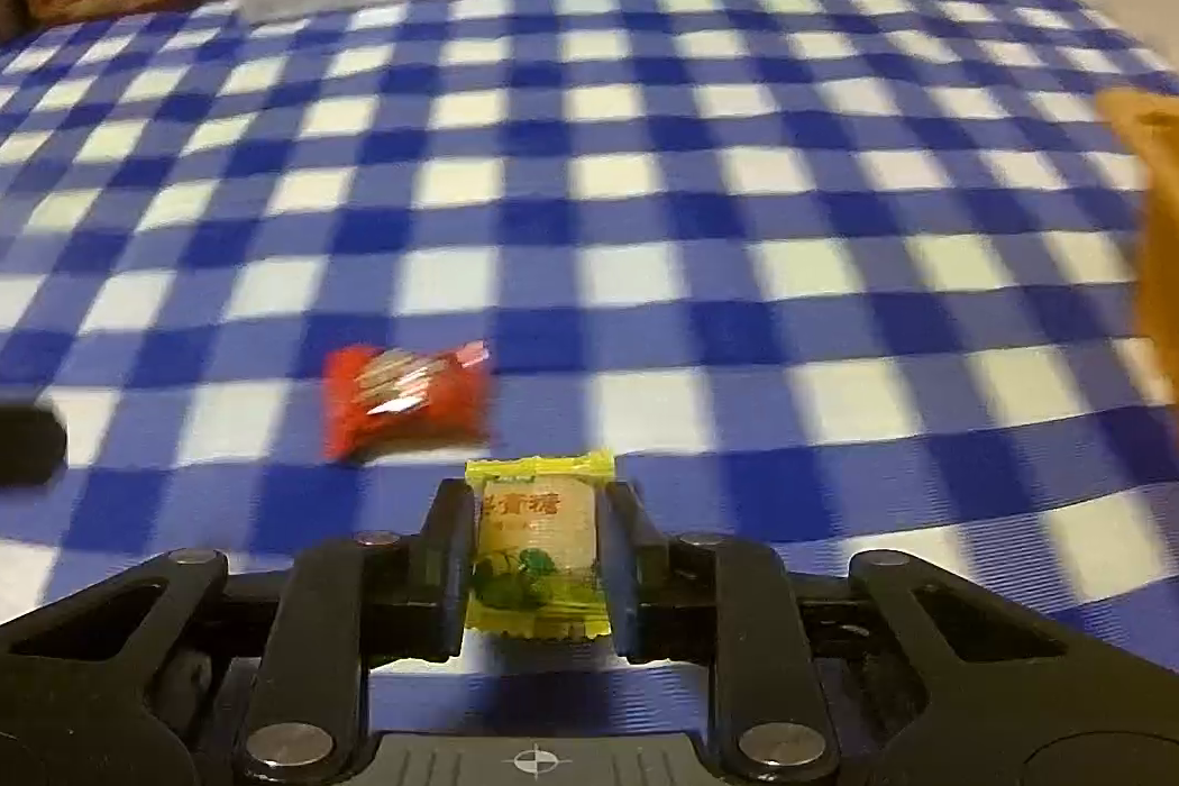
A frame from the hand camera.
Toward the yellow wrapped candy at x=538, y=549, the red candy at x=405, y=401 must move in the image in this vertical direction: down.
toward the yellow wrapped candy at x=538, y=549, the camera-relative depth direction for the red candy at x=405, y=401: closer
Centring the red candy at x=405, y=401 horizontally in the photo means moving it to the right.
